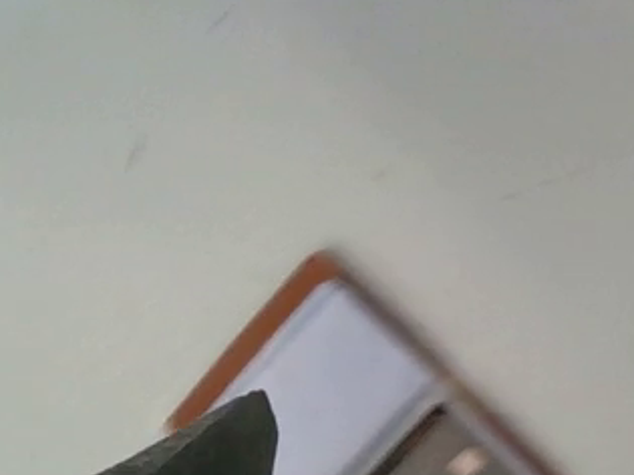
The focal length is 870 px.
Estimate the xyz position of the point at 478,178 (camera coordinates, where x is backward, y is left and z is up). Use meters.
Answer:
(-0.366, -0.068, 0.025)

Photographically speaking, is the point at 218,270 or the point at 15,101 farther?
the point at 15,101

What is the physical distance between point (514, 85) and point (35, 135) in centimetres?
22.2

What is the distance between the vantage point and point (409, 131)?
379 mm

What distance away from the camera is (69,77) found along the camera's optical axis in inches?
17.34

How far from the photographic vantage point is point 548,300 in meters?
0.348

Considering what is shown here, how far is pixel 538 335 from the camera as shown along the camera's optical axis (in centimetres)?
34.7

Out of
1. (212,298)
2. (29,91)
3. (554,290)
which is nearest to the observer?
(554,290)

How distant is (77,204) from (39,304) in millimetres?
49

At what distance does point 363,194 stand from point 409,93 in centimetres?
4.8

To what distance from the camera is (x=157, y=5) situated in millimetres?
430

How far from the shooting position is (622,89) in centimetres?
34.9

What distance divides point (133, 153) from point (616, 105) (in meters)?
0.216

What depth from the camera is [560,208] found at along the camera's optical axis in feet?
1.153

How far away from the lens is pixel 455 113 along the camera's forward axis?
0.373 m

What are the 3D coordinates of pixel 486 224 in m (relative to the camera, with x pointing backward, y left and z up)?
(-0.362, -0.071, 0.006)

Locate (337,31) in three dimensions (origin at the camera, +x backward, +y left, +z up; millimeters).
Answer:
(-397, -11, 90)

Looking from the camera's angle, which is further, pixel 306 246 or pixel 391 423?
pixel 306 246

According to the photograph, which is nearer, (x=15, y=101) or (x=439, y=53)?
(x=439, y=53)

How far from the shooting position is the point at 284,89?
1.319 feet

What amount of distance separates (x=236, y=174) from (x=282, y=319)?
6.9 centimetres

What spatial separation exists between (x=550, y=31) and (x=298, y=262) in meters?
0.146

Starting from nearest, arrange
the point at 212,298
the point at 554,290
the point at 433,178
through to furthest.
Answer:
the point at 554,290
the point at 433,178
the point at 212,298
